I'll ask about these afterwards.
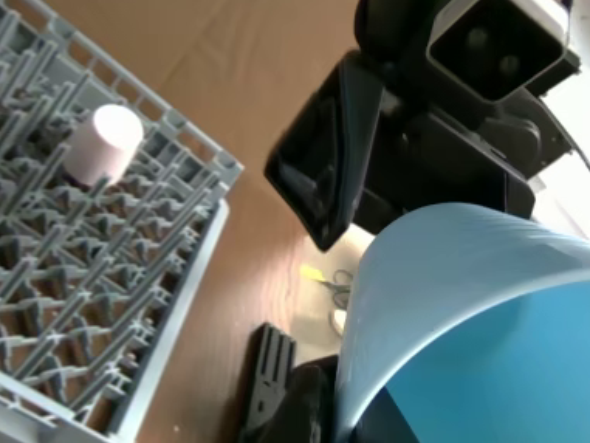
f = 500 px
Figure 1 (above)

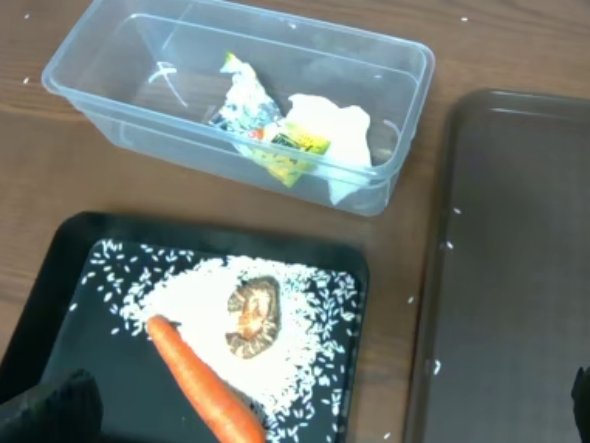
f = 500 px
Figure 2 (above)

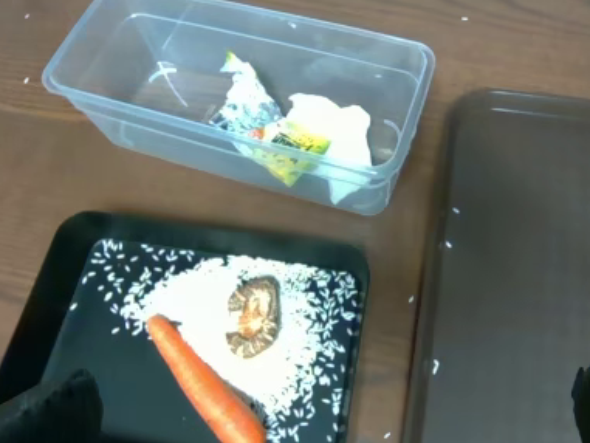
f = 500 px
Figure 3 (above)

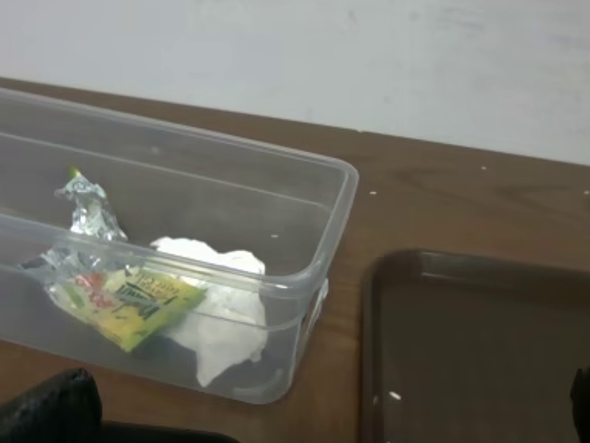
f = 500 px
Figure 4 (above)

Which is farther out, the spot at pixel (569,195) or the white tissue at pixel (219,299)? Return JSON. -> {"answer": "spot at pixel (569,195)"}
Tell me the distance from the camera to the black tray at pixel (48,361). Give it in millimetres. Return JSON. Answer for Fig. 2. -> {"answer_mm": 436}
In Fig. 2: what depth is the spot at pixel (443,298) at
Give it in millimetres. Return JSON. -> {"answer_mm": 410}
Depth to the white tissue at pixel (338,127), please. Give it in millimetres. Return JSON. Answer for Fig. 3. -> {"answer_mm": 463}
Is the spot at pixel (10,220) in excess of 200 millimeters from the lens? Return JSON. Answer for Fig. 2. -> {"answer": true}
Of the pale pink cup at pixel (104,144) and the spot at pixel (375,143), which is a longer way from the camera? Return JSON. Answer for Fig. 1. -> {"answer": "pale pink cup at pixel (104,144)"}
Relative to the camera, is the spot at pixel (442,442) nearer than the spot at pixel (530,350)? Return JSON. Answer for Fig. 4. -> {"answer": true}
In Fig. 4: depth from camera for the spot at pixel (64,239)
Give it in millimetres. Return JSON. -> {"answer_mm": 233}
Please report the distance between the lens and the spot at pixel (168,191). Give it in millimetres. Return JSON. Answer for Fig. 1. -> {"answer_mm": 760}
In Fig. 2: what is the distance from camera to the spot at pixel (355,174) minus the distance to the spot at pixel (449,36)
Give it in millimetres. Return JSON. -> {"answer_mm": -152}
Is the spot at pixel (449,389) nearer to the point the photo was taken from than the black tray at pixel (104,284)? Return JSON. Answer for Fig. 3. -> {"answer": true}
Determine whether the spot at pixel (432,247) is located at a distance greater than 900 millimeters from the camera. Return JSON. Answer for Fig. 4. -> {"answer": false}
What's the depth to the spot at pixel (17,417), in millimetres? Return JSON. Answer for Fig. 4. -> {"answer_mm": 77}
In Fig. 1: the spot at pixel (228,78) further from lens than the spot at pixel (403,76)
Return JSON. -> {"answer": true}
